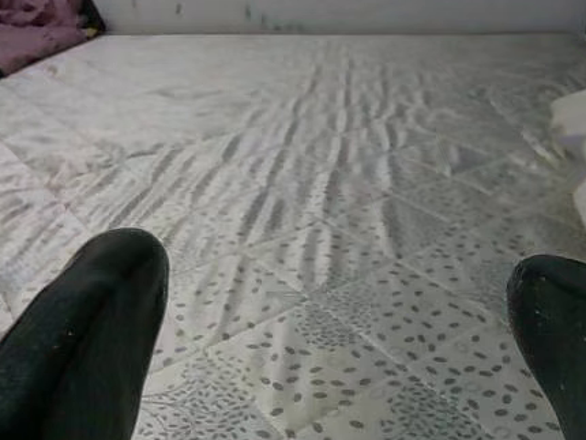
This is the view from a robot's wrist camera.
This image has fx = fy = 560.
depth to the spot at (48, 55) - 50 inches.
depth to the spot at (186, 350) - 15 inches.
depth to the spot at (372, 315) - 17 inches.
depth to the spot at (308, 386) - 14 inches.
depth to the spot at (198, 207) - 23 inches.
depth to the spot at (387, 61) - 45 inches.
